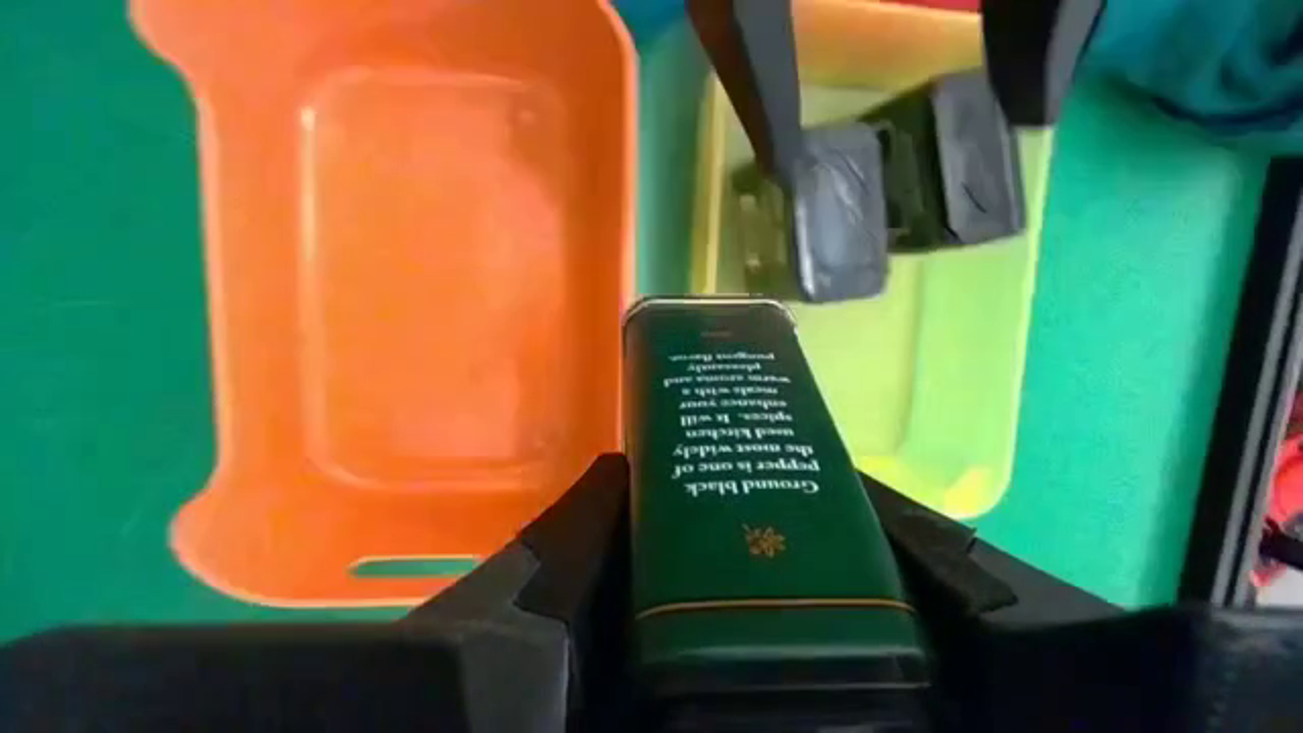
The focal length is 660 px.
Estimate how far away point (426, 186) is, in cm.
27.4
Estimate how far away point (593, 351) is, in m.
0.28
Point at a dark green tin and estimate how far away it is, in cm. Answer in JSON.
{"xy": [770, 607], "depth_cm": 6.4}
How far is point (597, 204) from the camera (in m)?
0.26
